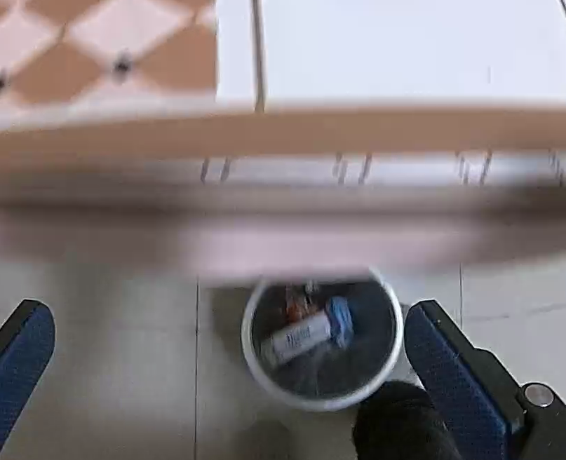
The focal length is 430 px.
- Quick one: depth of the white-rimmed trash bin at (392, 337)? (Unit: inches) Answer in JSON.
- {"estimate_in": 25}
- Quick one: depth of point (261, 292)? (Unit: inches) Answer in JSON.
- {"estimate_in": 26}
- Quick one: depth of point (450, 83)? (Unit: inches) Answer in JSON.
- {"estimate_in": 8}
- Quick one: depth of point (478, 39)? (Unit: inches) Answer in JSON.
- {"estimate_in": 8}
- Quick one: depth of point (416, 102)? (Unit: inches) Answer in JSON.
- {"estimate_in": 8}
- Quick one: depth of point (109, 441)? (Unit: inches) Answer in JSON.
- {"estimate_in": 31}
